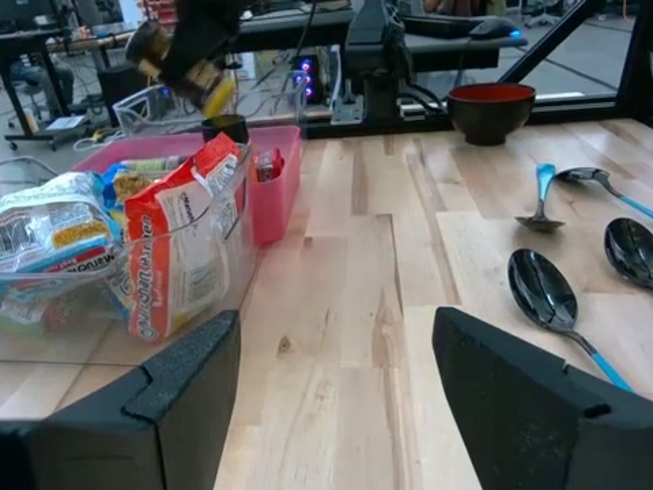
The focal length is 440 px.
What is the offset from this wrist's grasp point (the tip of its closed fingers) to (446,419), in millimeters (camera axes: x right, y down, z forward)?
(64, 77, 139)

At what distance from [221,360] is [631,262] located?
35.7cm

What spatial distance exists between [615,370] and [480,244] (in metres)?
0.158

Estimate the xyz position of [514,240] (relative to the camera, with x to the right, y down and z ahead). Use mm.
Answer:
(169, -4, 408)

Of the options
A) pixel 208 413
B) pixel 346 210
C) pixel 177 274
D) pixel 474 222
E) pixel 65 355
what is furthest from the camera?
pixel 346 210

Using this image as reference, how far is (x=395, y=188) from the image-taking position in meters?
0.525

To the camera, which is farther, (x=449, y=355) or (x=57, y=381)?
(x=57, y=381)

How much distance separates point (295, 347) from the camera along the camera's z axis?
1.000ft

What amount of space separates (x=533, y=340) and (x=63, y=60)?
4.238 meters

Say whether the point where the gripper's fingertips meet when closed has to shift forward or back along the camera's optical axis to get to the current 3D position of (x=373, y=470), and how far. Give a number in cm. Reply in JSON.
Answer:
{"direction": "forward", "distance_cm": 11.5}

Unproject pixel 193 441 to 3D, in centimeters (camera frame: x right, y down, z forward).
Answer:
(-2.2, 3.3, 7.1)

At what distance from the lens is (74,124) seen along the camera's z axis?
3.092 metres

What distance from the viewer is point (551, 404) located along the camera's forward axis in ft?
0.217

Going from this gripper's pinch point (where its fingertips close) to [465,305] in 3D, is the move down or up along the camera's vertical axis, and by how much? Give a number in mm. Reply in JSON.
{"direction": "down", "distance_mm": 25}

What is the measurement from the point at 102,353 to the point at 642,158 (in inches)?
24.45

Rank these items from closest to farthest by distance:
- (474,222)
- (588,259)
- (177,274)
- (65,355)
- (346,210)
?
(177,274) → (65,355) → (588,259) → (474,222) → (346,210)

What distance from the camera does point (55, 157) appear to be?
2.838 m

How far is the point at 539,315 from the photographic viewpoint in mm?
304

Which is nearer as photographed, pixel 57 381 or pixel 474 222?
pixel 57 381

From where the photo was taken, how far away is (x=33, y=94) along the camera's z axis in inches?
130.55

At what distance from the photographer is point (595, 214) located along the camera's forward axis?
0.441m

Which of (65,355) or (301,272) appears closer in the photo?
(65,355)

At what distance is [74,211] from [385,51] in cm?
49.2

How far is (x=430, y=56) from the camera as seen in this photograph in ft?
3.514

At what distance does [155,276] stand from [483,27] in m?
1.091

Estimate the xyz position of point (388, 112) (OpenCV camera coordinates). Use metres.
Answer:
(0.095, -0.208, 0.701)

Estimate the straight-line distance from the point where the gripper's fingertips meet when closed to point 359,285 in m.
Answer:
0.256
